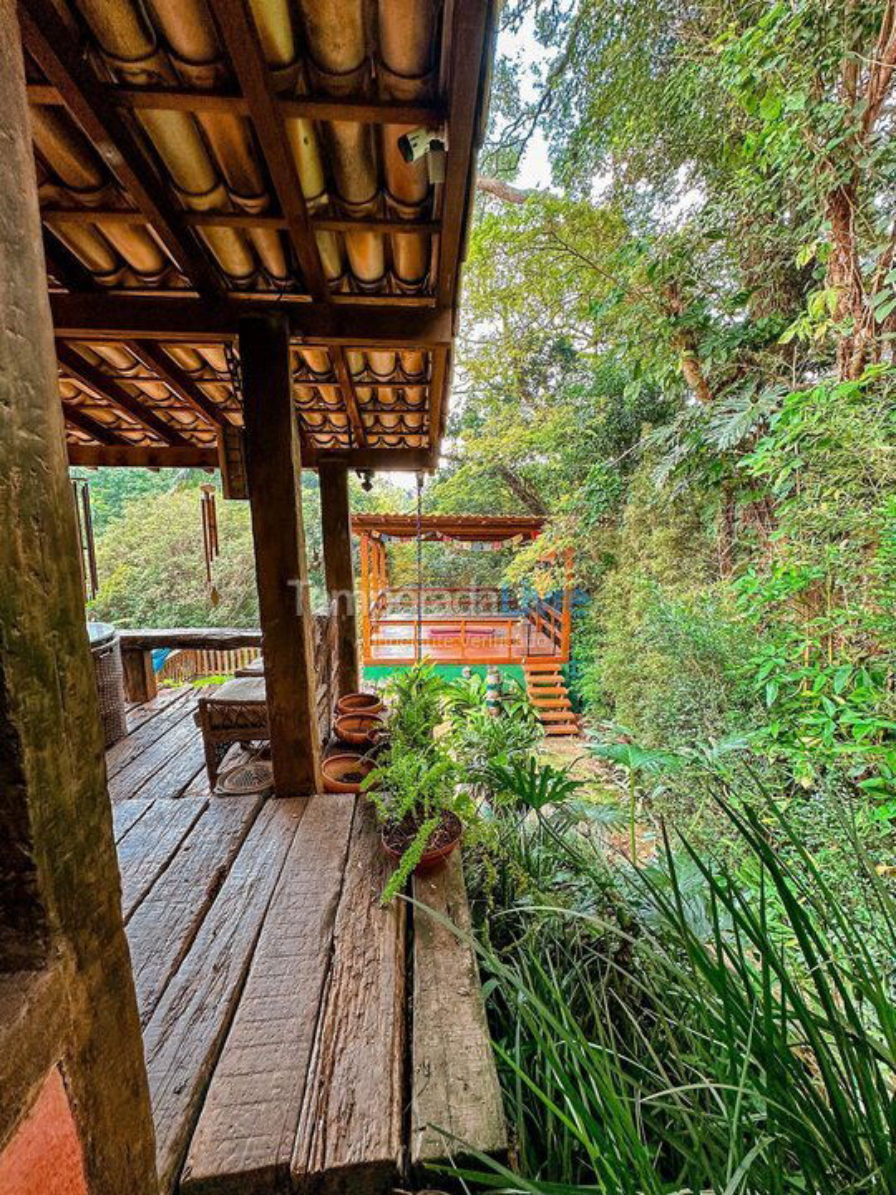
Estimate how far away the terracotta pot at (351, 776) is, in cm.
239.3
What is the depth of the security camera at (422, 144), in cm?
109.4
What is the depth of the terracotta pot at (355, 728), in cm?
301.0
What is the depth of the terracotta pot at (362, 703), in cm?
343.0
